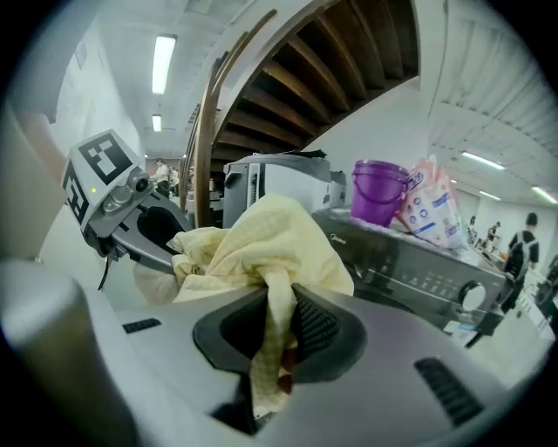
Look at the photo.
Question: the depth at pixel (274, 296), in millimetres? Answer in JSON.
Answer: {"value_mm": 94}

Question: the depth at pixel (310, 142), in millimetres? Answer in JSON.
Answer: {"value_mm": 1729}

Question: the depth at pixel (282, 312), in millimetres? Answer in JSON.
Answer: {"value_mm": 93}

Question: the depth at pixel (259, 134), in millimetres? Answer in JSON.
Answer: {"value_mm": 1450}

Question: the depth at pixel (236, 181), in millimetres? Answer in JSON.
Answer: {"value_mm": 756}

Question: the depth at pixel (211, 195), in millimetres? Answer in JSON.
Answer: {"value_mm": 1572}

